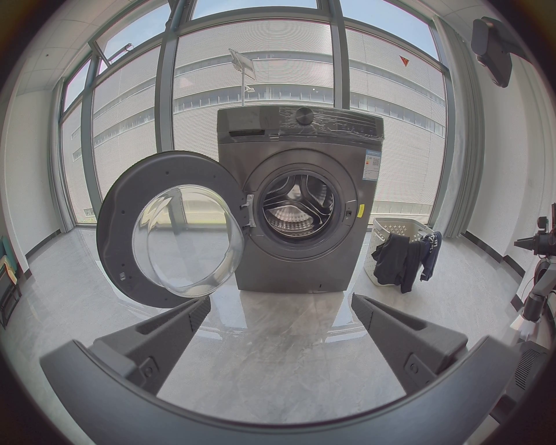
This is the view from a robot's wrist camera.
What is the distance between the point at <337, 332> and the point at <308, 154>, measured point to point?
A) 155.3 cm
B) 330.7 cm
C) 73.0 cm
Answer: C
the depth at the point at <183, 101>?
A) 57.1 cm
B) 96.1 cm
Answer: B
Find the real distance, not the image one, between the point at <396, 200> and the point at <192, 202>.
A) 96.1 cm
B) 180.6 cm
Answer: B
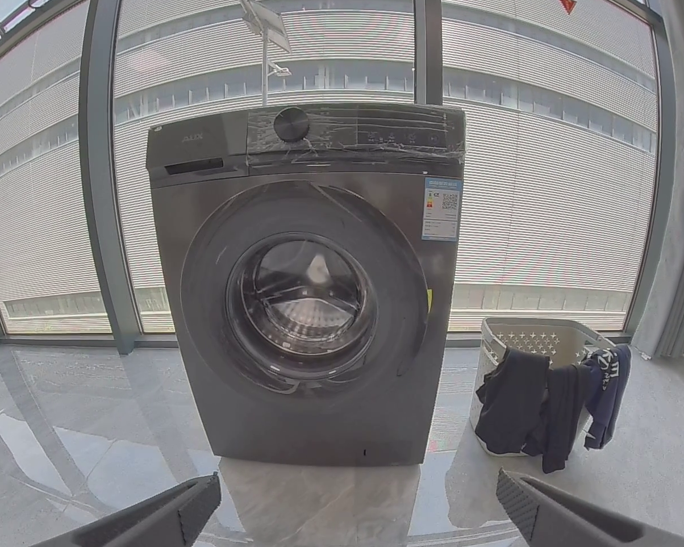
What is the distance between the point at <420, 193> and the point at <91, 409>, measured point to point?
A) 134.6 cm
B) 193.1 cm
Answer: A
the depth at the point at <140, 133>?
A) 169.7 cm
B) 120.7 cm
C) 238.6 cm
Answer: B
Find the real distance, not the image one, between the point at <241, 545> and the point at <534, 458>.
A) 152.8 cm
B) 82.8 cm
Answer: B
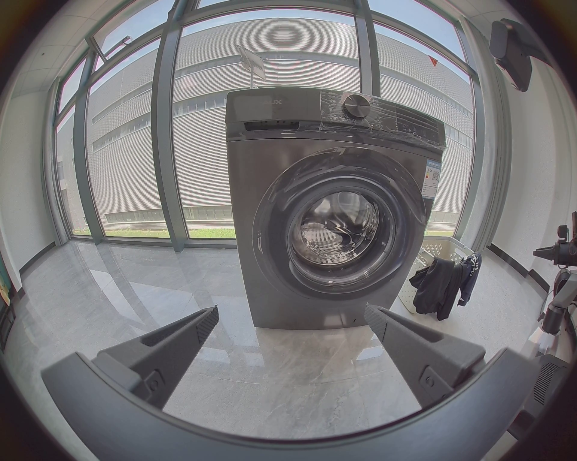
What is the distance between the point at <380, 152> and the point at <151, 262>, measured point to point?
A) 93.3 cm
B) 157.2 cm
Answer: B
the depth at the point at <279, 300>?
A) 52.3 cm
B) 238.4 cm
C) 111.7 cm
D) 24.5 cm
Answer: A
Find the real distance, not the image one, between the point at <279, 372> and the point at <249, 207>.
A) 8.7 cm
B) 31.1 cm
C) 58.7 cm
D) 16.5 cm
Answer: C
